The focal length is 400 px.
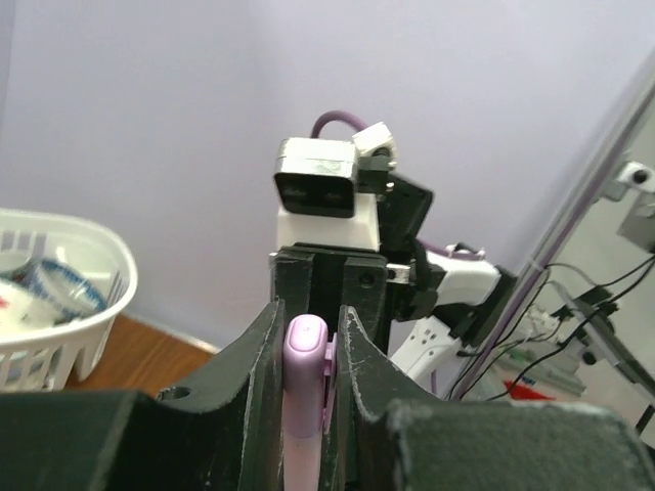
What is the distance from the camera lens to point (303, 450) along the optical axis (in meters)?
0.142

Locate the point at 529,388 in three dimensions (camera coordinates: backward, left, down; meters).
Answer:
(-1.279, -0.633, 0.451)

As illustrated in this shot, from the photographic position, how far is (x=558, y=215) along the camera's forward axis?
2.281 feet

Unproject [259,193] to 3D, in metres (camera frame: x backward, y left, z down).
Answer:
(-0.758, 0.142, -0.104)

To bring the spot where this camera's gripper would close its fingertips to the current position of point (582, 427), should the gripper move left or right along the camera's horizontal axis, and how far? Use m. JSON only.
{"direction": "right", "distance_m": 0.028}

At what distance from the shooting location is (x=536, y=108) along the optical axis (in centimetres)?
66.9

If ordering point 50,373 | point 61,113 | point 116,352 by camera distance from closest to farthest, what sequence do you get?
1. point 50,373
2. point 116,352
3. point 61,113

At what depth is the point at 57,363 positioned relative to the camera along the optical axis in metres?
0.516

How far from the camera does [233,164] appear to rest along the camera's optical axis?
0.744 meters

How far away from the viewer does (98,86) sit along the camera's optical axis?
28.25 inches

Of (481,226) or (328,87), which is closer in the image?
(328,87)

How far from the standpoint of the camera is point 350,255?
8.28 inches

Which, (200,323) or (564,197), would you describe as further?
(200,323)

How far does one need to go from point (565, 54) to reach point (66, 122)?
2.916 feet

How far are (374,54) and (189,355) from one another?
63.9cm

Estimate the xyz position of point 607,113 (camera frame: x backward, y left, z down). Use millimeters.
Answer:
(-664, -460, -229)

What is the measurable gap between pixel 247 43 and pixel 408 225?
1.788 feet

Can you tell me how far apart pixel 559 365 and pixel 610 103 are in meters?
0.894

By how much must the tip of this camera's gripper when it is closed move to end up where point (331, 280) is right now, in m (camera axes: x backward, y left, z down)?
(-0.064, -0.007, -0.007)

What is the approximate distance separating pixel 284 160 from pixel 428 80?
565 mm

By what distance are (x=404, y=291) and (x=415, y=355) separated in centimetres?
25.6

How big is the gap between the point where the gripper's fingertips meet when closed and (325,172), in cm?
7.5

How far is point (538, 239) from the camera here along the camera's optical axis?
0.733 meters

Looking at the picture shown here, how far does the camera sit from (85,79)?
71.5 cm

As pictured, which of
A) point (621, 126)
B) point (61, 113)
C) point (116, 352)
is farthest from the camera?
point (61, 113)

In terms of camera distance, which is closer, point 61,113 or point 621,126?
point 621,126

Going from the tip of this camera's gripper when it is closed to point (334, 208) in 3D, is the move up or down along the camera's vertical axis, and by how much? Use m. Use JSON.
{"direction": "up", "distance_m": 0.046}
